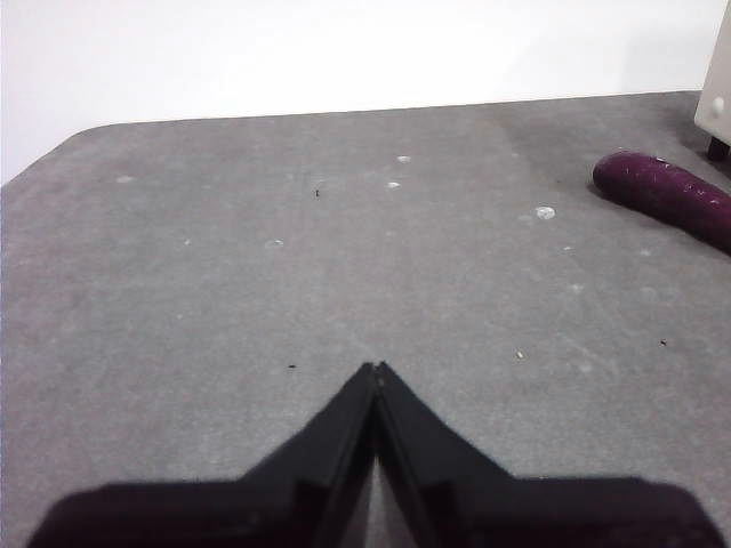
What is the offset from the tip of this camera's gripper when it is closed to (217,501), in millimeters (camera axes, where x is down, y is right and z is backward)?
(-6, -17, 69)

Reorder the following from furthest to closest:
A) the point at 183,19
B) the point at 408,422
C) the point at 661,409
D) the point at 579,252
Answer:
the point at 183,19 → the point at 579,252 → the point at 661,409 → the point at 408,422

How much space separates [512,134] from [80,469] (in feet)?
1.77

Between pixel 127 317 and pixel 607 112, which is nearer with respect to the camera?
pixel 127 317

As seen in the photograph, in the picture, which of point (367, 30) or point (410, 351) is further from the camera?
point (367, 30)

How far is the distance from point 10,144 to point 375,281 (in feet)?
2.12

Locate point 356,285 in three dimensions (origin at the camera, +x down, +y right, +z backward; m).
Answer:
(0.008, -0.012, -0.367)

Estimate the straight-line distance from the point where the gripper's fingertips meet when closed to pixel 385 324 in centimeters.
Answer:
20.8

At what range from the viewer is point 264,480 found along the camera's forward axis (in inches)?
3.01

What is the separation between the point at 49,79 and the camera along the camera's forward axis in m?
0.69

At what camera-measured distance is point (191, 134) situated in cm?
66.8

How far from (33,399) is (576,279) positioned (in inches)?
13.53

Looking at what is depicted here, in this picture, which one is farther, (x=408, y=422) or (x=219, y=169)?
(x=219, y=169)

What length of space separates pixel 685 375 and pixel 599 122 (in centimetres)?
43.4

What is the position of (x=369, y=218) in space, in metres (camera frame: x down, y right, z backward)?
(-0.049, -0.004, -0.453)

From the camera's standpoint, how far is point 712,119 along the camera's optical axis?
503mm

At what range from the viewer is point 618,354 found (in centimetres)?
29.9

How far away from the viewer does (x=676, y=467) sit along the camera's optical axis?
236mm

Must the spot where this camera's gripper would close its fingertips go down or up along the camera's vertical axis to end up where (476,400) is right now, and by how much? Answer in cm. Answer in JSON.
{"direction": "down", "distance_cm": 3.7}

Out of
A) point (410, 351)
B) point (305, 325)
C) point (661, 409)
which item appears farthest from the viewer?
point (305, 325)

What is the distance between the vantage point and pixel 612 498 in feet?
0.18

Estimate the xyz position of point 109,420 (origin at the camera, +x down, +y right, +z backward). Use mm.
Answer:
(77, -139, -273)

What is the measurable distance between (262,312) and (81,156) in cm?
41.6

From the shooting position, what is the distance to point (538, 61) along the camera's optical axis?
707 mm

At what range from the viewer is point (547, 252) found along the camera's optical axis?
393 millimetres

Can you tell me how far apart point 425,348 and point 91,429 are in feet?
0.60

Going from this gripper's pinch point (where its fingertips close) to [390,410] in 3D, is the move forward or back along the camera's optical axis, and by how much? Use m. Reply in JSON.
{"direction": "back", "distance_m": 0.022}
